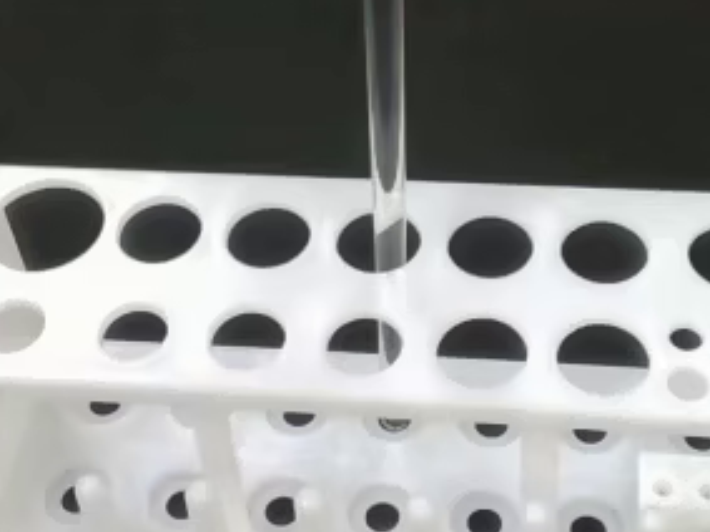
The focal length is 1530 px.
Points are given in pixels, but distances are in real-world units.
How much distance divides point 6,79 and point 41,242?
17.1cm

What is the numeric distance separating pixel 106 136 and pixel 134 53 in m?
0.04

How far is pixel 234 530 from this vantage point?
40.8 cm

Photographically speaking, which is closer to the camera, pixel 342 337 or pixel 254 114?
pixel 342 337

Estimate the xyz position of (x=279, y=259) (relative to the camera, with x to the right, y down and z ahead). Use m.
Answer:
(-0.020, -0.002, 0.405)

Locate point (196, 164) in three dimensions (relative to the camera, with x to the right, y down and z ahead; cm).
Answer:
(-5.5, -3.5, 53.2)

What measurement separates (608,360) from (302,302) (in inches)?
3.00

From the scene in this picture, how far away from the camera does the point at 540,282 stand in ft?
1.24

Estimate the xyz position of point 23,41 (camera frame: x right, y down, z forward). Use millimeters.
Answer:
(-125, -85, 578)

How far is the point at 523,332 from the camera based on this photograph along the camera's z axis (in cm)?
36.9

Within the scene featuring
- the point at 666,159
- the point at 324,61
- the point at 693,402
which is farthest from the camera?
the point at 324,61

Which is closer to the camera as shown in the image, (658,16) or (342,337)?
(342,337)

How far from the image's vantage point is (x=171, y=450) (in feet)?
1.49

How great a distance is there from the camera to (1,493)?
38.0 cm

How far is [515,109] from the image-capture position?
0.54 meters

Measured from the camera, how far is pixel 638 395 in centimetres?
35.4

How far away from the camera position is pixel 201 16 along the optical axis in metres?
0.58

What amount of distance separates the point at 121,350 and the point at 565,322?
110 millimetres

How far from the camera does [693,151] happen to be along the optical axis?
52.1cm

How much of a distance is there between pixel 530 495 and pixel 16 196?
156mm

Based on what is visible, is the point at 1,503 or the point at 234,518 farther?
the point at 234,518

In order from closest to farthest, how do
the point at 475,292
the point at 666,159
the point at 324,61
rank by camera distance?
the point at 475,292
the point at 666,159
the point at 324,61

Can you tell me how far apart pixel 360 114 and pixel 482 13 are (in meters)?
0.07
